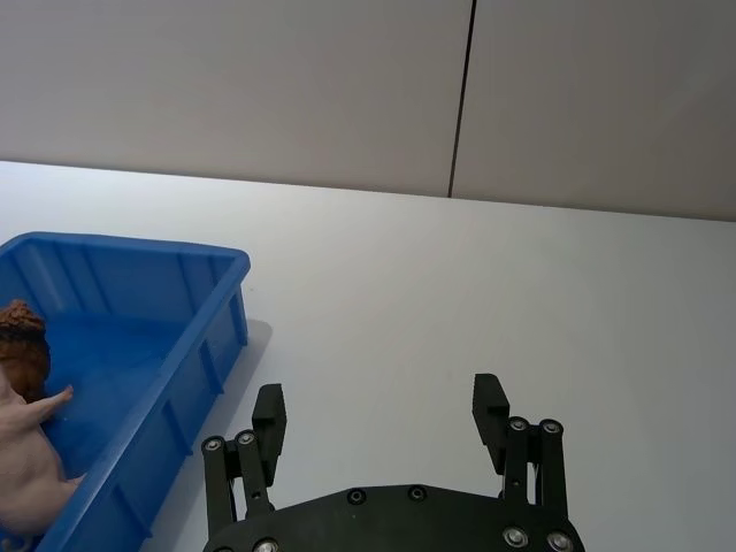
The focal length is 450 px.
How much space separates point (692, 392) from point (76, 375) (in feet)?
1.40

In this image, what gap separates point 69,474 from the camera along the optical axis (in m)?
0.25

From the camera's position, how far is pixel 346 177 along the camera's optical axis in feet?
1.83

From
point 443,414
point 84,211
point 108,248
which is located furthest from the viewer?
point 84,211

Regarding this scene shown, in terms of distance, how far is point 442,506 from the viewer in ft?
0.35

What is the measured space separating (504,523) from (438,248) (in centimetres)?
36.4

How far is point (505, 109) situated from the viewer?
48.4 centimetres

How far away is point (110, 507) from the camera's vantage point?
194mm

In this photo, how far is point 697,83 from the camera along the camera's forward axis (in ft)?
1.44

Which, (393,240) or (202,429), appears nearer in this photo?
(202,429)

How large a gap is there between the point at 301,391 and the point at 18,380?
0.528 ft

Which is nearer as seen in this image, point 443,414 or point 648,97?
point 443,414

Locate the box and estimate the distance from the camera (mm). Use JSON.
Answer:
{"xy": [127, 245], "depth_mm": 322}

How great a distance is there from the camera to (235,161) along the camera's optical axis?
0.57 m

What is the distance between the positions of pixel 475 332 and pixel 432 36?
30.4 cm

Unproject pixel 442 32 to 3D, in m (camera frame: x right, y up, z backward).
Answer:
(0.076, 0.245, -0.452)

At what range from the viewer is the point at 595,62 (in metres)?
0.44

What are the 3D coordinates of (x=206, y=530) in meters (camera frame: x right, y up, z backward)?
(-0.083, -0.132, -0.234)
